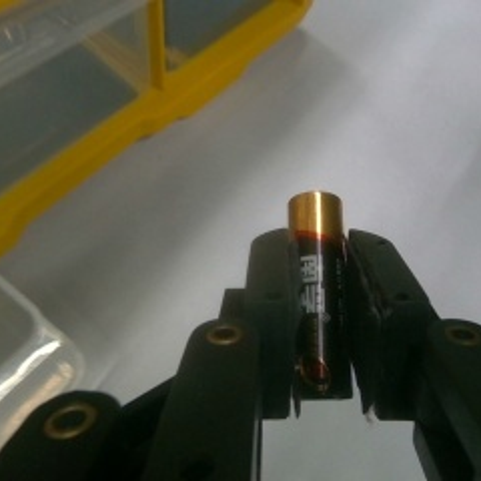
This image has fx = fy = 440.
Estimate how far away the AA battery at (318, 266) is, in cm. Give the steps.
Real size ≈ 4.4 cm
Edge pixels: (316, 191), (323, 397)
Apparent size = √((323 - 316)² + (397 - 191)²) = 206 px
Depth = focal length · real size / apparent size = 440 · 4.4 / 206 = 9.4 cm
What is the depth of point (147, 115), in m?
0.231
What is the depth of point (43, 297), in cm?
20.4
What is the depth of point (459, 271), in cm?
26.1
